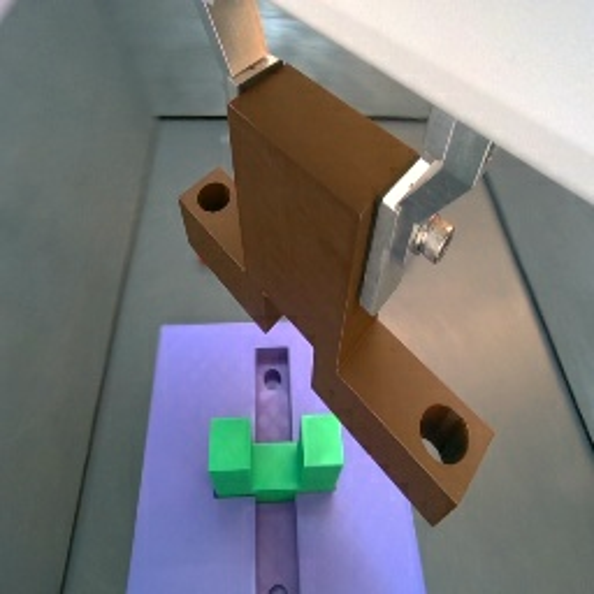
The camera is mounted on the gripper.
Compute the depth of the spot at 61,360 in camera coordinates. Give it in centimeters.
36.9 centimeters
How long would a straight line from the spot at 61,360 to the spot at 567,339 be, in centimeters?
57.1 centimeters
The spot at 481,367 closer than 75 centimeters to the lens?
Yep
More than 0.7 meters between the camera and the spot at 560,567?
Nope
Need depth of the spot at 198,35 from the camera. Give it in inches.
23.6 inches
